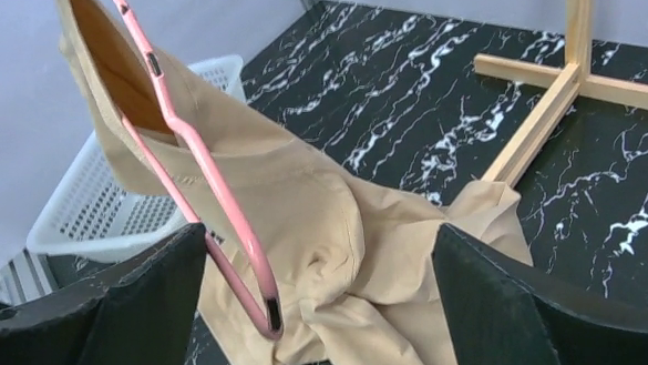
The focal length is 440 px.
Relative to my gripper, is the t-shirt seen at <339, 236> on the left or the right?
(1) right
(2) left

1

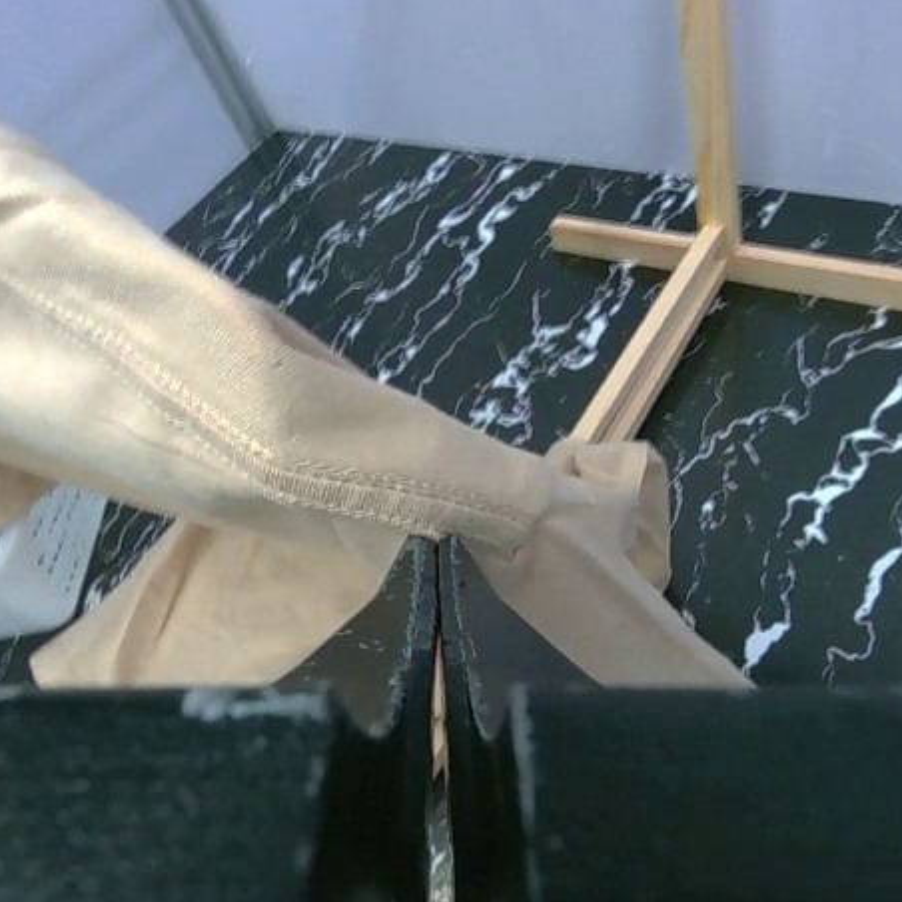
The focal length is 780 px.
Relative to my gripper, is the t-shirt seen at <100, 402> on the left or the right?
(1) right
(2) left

2

